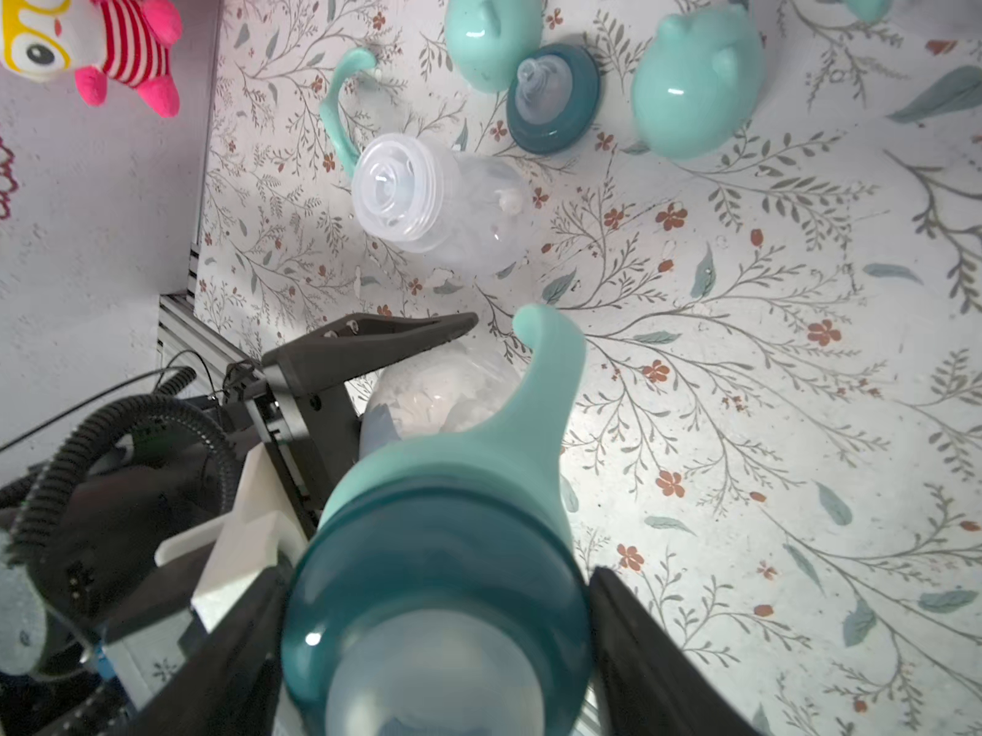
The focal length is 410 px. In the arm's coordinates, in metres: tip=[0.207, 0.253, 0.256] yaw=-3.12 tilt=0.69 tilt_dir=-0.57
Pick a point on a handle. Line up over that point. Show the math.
Handle: pixel (358, 59)
Spot straight below the gripper: (440, 595)
Error right in the picture ≈ -0.238 m
Error up in the picture ≈ 0.277 m
Picture right, in the arm's axes = (cos(yaw), sin(yaw)) = (cos(-3.12), sin(-3.12)) = (-1.000, -0.022)
Picture up, in the arm's axes = (-sin(yaw), cos(yaw)) = (0.022, -1.000)
Move = error right × picture right + error up × picture up = -0.238 × (-1.000, -0.022) + 0.277 × (0.022, -1.000) = (0.244, -0.272) m
New position = tip + move = (0.207, 0.253) + (0.244, -0.272) = (0.451, -0.019) m
Distance to move = √(0.244² + (-0.272)²) = 0.365 m
Lined up before moving (within 0.02 m)? 0.365 ≥ 0.02, so no
